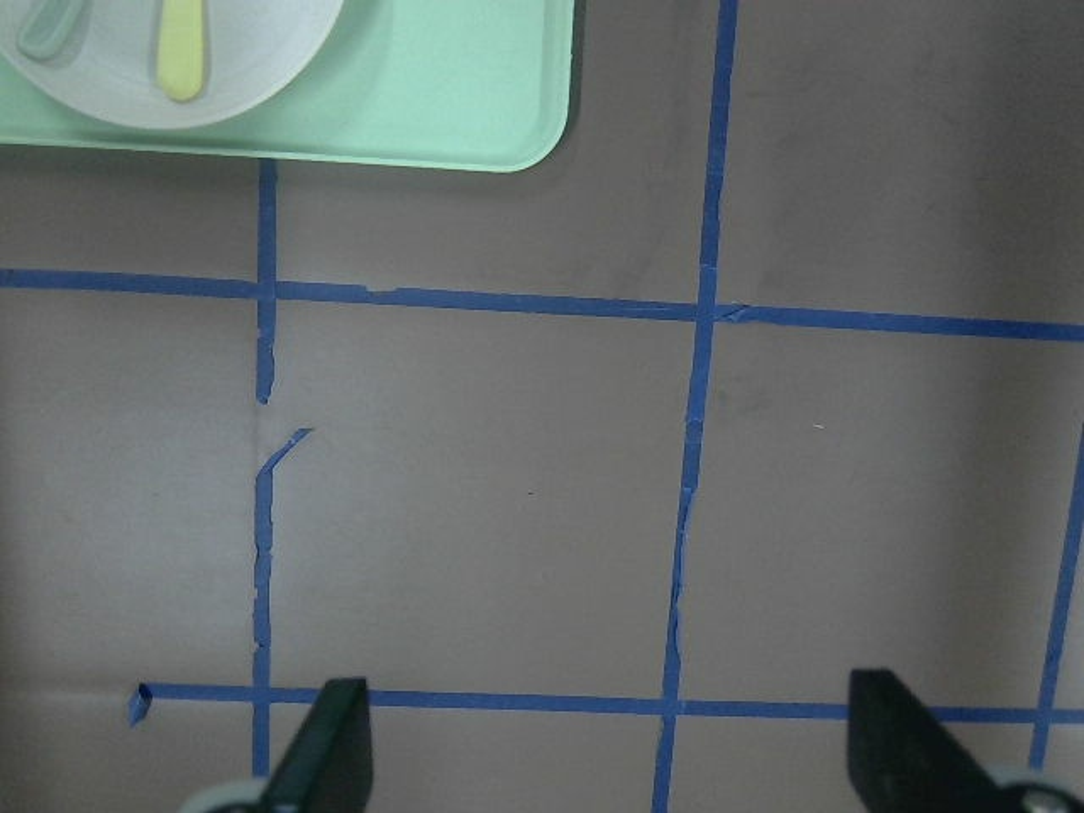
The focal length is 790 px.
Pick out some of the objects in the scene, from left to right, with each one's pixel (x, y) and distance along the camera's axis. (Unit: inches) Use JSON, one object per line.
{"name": "white plate", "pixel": [105, 70], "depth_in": 16.1}
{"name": "yellow plastic utensil", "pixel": [182, 41], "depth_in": 15.9}
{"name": "light green tray", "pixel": [481, 85], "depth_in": 16.5}

